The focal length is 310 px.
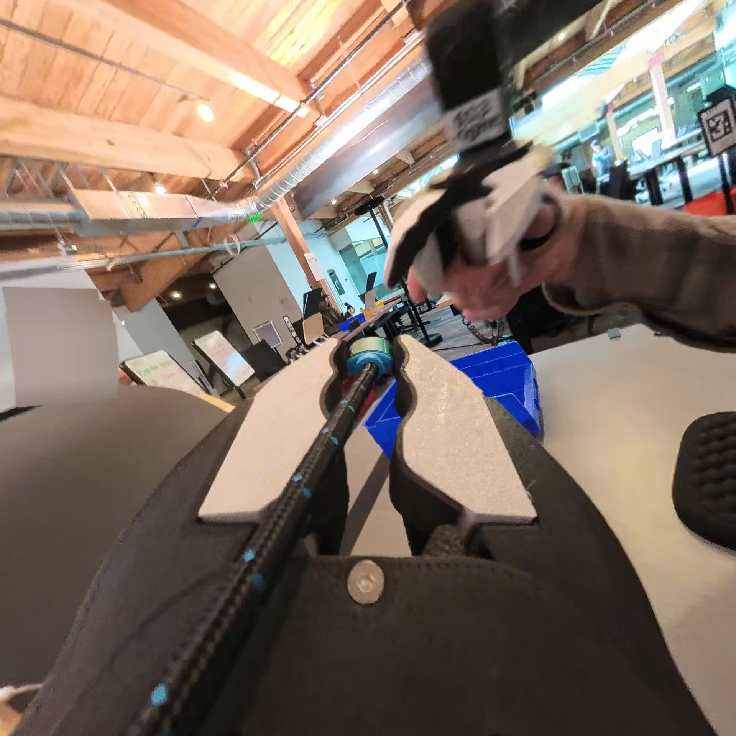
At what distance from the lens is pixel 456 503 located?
6.4cm

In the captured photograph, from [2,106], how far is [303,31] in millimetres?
2544

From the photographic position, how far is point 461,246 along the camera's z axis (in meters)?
0.24

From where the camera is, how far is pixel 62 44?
6.769 ft

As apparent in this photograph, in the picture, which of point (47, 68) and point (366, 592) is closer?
point (366, 592)

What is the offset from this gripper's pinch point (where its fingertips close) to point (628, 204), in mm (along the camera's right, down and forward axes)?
(210, -121, 106)

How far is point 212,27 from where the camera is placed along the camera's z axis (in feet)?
8.08

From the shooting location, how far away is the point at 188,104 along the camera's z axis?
3106mm

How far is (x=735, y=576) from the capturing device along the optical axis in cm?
24.5

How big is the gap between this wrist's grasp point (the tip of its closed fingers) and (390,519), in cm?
41.8

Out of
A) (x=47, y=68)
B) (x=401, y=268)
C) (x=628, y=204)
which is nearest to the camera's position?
(x=401, y=268)

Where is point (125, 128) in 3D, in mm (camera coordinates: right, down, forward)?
(-2317, -2280, 2946)

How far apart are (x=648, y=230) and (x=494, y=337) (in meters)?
2.97

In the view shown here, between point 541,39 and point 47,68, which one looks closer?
point 47,68

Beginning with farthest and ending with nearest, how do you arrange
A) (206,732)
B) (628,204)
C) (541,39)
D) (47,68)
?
1. (541,39)
2. (47,68)
3. (628,204)
4. (206,732)

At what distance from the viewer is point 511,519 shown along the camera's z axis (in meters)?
0.06

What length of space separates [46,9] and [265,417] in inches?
138.35

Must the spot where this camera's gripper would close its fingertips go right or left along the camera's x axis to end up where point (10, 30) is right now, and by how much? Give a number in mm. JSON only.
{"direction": "left", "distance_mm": 2248}

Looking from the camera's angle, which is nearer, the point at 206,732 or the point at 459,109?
the point at 206,732

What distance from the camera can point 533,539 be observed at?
58 millimetres

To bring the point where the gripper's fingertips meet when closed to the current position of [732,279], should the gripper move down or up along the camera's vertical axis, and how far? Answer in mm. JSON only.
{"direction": "up", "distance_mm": 55}

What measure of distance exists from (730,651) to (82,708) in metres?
0.37

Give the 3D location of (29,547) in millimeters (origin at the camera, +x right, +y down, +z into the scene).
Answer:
(-276, 146, 252)

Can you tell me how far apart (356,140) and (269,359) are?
9.927ft

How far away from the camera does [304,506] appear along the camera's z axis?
6.6 cm

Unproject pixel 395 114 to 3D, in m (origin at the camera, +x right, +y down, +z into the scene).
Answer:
(0.329, -3.083, 3.755)

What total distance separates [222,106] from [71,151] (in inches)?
62.79
